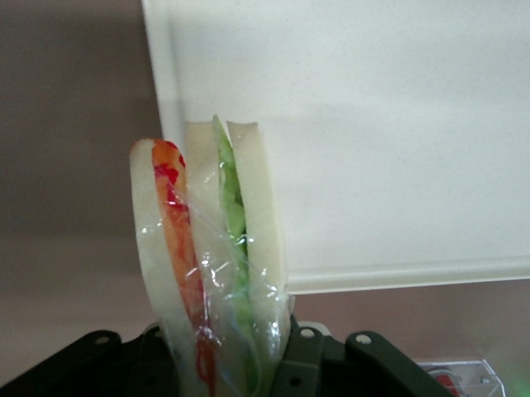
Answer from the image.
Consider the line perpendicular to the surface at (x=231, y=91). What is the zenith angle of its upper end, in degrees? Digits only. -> 1
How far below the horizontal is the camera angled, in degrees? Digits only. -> 59
